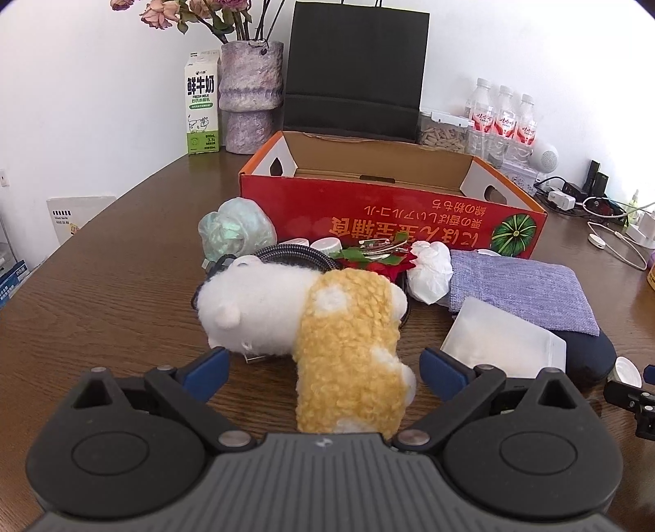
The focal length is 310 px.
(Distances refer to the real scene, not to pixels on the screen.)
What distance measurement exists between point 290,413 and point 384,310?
80mm

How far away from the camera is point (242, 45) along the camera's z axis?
43.7 centimetres

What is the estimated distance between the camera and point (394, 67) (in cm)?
45.7

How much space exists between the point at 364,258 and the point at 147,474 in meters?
0.21

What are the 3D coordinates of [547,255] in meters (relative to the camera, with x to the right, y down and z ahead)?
(0.311, -0.026, 0.345)

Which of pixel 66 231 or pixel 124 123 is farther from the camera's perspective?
pixel 66 231

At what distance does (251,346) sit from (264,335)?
1.2 centimetres

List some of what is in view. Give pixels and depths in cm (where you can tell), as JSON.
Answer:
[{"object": "black bag", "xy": [356, 70], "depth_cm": 47.2}, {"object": "purple cloth pouch", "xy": [516, 287], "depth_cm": 22.6}, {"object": "green mesh ball", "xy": [236, 231]}, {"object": "red cardboard box", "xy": [393, 213], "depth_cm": 28.2}, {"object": "clear plastic box", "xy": [504, 344]}]

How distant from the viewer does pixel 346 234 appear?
0.984 ft

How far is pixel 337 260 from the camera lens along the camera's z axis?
0.26 meters

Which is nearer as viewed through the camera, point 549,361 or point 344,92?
point 549,361

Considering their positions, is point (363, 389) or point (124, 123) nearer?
point (363, 389)

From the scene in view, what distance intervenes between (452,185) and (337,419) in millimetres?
477

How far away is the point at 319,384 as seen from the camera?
0.13m

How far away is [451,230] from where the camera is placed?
0.955 ft

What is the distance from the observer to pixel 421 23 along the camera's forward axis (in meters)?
0.39

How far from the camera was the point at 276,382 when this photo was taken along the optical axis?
0.18 metres

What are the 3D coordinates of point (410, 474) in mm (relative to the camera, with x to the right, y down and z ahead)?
(16, 38, 47)
